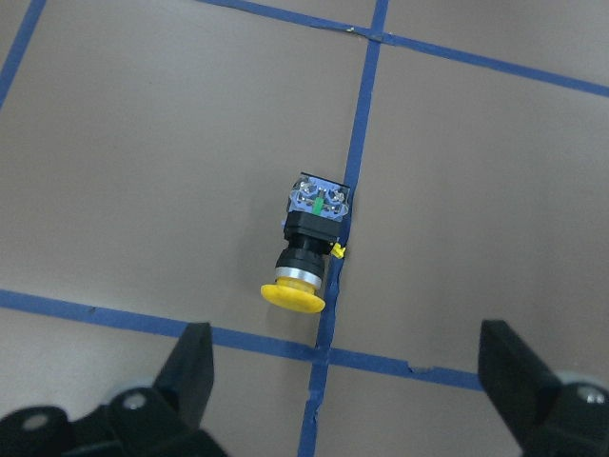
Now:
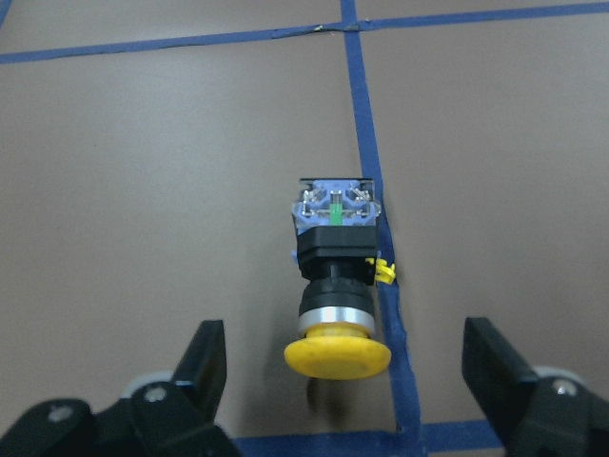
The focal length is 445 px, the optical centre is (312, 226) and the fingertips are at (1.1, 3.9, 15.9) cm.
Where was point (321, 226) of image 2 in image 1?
[305, 212]
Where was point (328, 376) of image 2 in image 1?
[283, 306]
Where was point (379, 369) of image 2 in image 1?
[315, 311]
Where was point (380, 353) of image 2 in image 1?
[319, 304]
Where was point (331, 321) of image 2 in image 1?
[295, 278]
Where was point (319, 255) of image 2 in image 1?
[299, 232]
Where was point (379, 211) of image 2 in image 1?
[346, 212]
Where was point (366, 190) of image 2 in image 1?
[343, 193]
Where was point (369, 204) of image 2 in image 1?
[341, 205]
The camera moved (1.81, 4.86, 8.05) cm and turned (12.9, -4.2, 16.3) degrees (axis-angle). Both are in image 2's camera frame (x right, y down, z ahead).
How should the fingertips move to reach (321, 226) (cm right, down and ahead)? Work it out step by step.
In image 1: (305, 212)
Lens distortion: small
With the camera's turn undone = (305, 212) rotated by (-12.9, 4.2, -16.3) degrees = (348, 310)
Shift in y = 310 - 226 = 84 px
Pixels from centre = 310 - 226 = 84 px
Depth = (focal length * move down - pixels from centre * move ahead) / shift = (445 * 4.86 - 84 * 8.05) / 84 = (2162.7 - 676.2) / 84 = 1486.5 / 84 = 17.7 cm
Right of the camera = (x - centre x) * depth / focal length = (321 - 312) * 17.7 / 445 = 0.4 cm
Down from the camera = (y - centre y) * depth / focal length = (226 - 226) * 17.7 / 445 = 0.0 cm
Offset = (right, down, depth) - fingertips = (0.4, 0.0, 17.7) - (1.1, 3.9, 15.9) = (-0.7, -3.9, 1.8) cm
Between the fingers? no
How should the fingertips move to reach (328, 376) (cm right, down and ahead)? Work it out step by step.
In image 1: (283, 306)
Lens distortion: small
With the camera's turn undone = (283, 306) rotated by (-12.9, 4.2, -16.3) degrees = (355, 415)
Shift in y = 415 - 376 = 39 px
Pixels from centre = 415 - 226 = 189 px
Depth = (focal length * move down - pixels from centre * move ahead) / shift = (445 * 4.86 - 189 * 8.05) / 39 = (2162.7 - 1521.45) / 39 = 641.25 / 39 = 16.4 cm
Right of the camera = (x - centre x) * depth / focal length = (328 - 312) * 16.4 / 445 = 0.6 cm
Down from the camera = (y - centre y) * depth / focal length = (376 - 226) * 16.4 / 445 = 5.5 cm
Offset = (right, down, depth) - fingertips = (0.6, 5.5, 16.4) - (1.1, 3.9, 15.9) = (-0.5, 1.6, 0.5) cm
Between the fingers? maybe
